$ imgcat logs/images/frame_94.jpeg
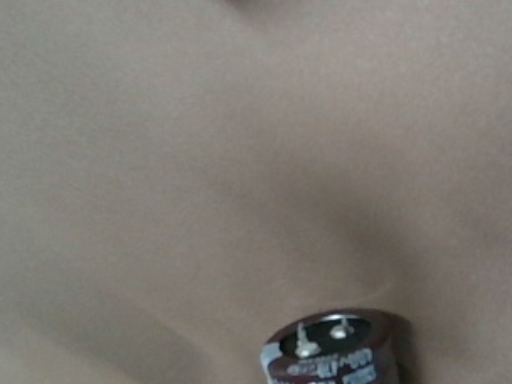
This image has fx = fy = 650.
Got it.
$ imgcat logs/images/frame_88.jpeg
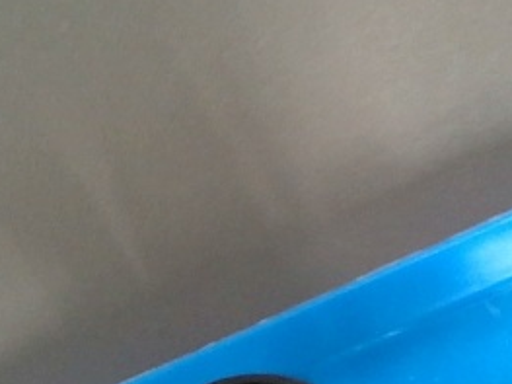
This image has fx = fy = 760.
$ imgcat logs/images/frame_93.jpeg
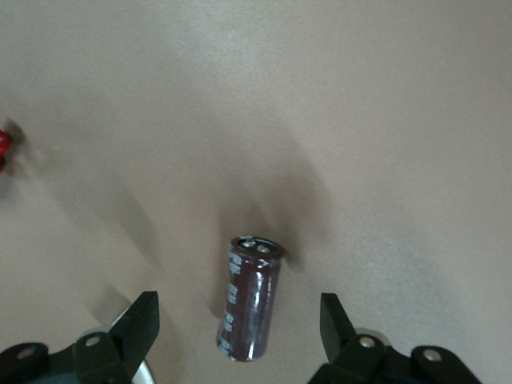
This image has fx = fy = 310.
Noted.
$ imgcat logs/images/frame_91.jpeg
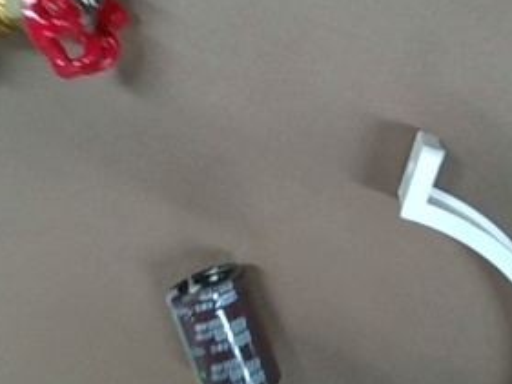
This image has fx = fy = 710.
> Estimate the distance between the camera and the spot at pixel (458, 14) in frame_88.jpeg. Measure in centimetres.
17.9
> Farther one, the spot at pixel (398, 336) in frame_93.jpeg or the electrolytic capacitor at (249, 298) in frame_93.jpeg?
spot at pixel (398, 336) in frame_93.jpeg
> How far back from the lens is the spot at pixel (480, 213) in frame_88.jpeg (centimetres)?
18.5
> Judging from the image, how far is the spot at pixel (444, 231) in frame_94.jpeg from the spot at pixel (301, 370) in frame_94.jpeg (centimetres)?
4.6
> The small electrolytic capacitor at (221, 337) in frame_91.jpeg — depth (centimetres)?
25.4
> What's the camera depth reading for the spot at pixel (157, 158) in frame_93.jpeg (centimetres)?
17.6
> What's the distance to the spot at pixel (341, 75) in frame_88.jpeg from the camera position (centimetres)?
18.5
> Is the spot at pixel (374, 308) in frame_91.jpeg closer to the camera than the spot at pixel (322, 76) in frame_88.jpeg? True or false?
false
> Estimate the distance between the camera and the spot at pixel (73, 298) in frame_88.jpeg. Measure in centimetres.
20.7
